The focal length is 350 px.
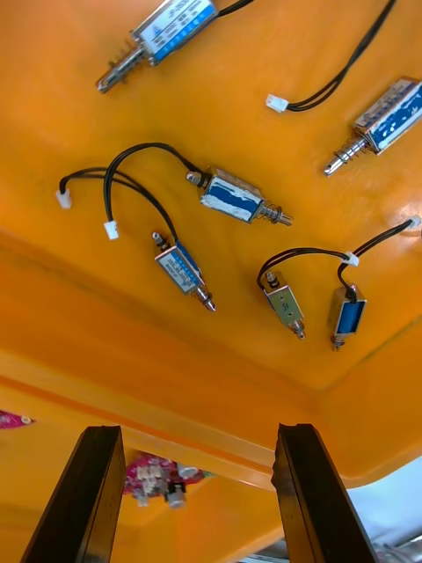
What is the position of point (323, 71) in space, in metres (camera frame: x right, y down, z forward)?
(0.053, -0.088, 0.150)

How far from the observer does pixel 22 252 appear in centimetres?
17.4

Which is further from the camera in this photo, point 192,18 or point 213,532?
point 213,532

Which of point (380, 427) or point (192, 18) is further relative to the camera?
point (380, 427)

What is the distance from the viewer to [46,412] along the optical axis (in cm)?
15.7

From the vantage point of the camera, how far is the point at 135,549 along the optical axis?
0.38 metres

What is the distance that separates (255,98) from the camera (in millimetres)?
153

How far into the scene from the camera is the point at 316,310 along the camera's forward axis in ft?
0.76

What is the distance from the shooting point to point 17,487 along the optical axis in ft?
1.01

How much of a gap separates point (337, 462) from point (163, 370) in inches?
5.67

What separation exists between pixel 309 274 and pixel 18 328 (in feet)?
0.53

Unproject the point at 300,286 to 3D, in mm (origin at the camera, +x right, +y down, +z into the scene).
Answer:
(61, 8, 217)

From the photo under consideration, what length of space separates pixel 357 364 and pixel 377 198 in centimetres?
13.9

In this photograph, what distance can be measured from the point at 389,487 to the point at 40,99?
1.650 feet

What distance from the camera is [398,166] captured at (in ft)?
0.59

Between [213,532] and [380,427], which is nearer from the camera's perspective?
[380,427]

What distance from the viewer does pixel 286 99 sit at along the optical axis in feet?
0.51

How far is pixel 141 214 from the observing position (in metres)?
0.18

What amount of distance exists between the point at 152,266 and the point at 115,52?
0.10 metres

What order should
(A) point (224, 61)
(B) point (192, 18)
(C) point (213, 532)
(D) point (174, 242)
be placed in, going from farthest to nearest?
1. (C) point (213, 532)
2. (D) point (174, 242)
3. (A) point (224, 61)
4. (B) point (192, 18)

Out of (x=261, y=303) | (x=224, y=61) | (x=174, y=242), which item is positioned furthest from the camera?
(x=261, y=303)

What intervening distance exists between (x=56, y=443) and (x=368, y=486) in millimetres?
347

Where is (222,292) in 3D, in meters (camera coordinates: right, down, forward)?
(0.012, 0.012, 0.213)
